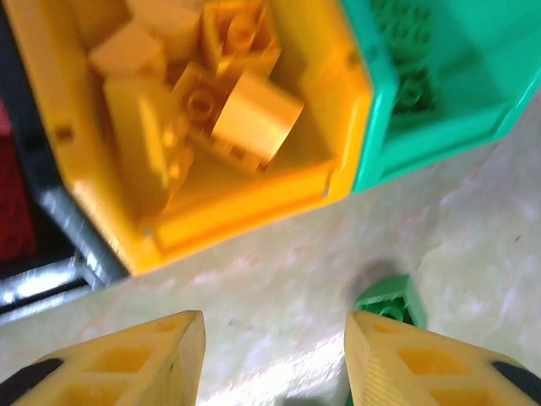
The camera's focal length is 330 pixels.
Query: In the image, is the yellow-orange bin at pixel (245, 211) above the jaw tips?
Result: Yes.
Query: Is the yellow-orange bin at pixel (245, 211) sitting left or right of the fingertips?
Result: I'd say left.
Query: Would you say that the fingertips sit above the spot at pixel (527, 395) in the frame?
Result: Yes.
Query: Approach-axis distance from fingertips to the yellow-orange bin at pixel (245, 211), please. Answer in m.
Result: 0.068 m from the fingertips.
